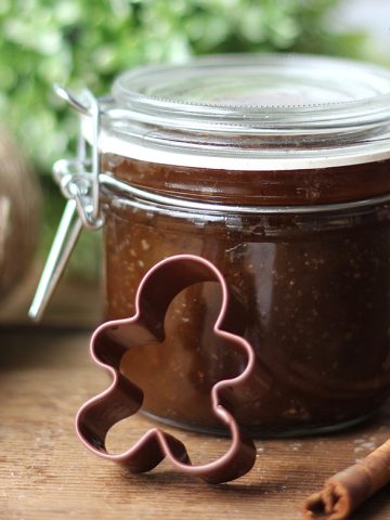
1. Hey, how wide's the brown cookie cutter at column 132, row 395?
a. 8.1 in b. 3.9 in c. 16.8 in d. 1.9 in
d. 1.9 in
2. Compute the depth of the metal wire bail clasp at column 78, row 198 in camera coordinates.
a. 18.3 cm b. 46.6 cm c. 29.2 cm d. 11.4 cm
b. 46.6 cm
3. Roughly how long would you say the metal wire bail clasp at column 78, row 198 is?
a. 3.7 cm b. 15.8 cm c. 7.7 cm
c. 7.7 cm
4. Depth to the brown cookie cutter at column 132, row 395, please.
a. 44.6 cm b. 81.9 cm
a. 44.6 cm
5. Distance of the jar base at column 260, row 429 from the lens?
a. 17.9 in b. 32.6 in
a. 17.9 in
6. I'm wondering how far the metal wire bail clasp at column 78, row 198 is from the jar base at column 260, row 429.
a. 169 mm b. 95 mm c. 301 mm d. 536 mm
b. 95 mm
